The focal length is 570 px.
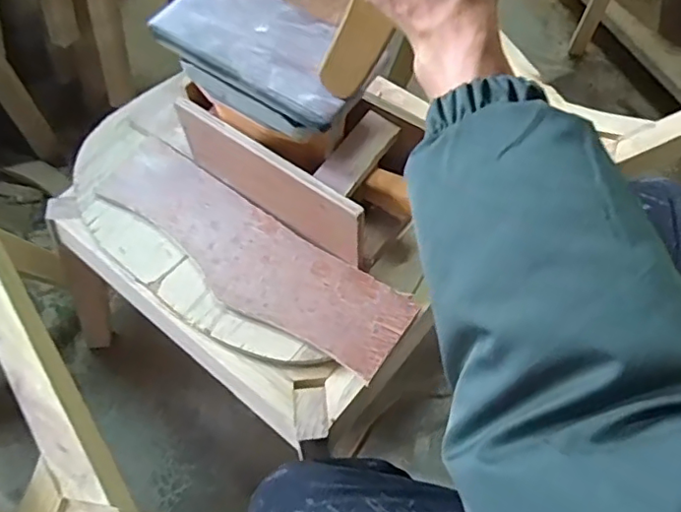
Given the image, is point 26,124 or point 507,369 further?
point 26,124

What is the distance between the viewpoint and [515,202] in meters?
0.264

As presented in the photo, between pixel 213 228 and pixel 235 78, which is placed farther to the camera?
pixel 213 228

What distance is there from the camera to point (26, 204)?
1221mm

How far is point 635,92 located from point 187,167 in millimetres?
1070

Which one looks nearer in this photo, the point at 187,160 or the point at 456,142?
the point at 456,142

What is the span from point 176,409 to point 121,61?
665 mm

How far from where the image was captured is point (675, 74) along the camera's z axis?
1219mm

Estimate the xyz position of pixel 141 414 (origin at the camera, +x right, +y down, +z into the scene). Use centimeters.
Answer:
(-34.4, 27.3, 99.0)

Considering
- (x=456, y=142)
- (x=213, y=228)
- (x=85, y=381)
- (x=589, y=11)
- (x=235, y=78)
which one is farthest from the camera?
(x=589, y=11)

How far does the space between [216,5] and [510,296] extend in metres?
0.450

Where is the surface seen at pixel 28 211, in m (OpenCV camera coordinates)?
(-0.664, -0.095, 1.218)

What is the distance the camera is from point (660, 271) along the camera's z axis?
256 mm

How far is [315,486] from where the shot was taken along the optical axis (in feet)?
1.568

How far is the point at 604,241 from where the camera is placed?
0.831ft

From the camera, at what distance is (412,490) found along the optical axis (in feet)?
1.576

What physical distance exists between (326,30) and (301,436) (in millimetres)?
399

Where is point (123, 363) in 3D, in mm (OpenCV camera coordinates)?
(-387, 192, 1022)

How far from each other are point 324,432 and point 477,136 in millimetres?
379

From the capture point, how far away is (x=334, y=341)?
593 mm

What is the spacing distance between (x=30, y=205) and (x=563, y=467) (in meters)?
1.261

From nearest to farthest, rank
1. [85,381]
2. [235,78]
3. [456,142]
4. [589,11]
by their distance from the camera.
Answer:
[456,142], [235,78], [85,381], [589,11]

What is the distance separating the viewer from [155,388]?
3.335 ft
